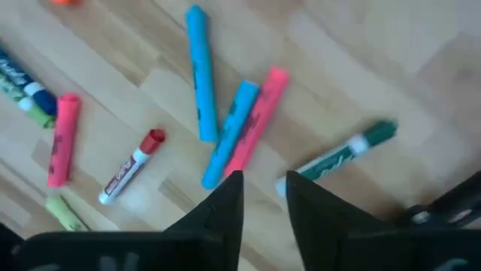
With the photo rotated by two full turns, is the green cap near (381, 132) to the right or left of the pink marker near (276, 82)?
Right
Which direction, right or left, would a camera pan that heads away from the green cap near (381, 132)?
Left
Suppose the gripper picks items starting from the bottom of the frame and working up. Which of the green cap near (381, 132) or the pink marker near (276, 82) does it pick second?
The pink marker
